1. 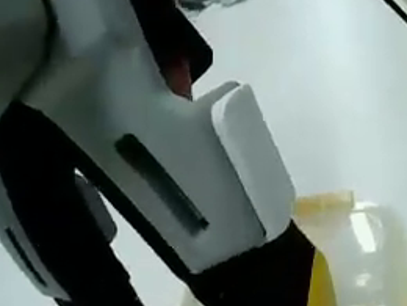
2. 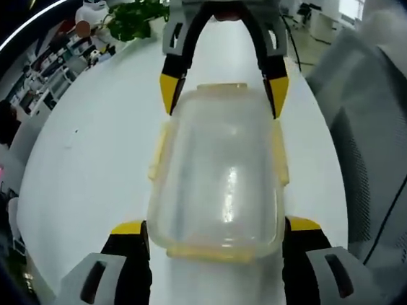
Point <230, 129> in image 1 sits 0.06 m from the camera.
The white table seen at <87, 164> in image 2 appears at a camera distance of 0.26 m.
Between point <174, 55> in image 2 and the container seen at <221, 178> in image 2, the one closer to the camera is point <174, 55> in image 2.
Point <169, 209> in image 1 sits 0.07 m from the camera.
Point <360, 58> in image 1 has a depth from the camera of 0.35 m.
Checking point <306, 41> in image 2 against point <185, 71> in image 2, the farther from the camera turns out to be point <306, 41> in image 2.
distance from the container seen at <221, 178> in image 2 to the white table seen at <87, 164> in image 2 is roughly 0.28 m
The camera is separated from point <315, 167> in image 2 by 0.17 m.
